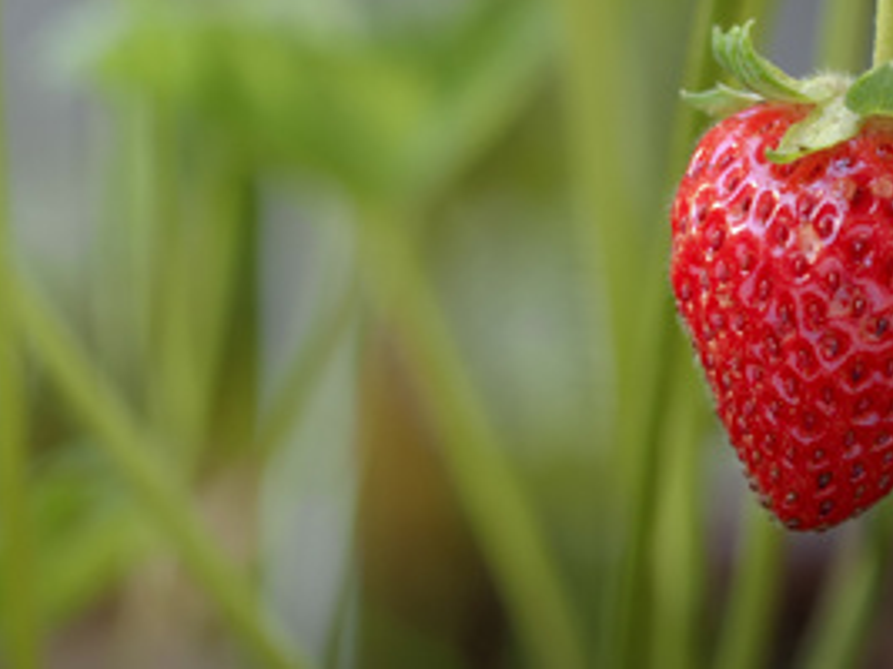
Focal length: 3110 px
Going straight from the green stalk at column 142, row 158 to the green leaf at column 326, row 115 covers 42mm.
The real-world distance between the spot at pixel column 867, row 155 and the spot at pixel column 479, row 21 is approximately 172mm.
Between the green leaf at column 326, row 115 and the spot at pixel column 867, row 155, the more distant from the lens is the green leaf at column 326, row 115.
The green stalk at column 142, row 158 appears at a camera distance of 402mm.
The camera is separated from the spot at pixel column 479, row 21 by 394mm.
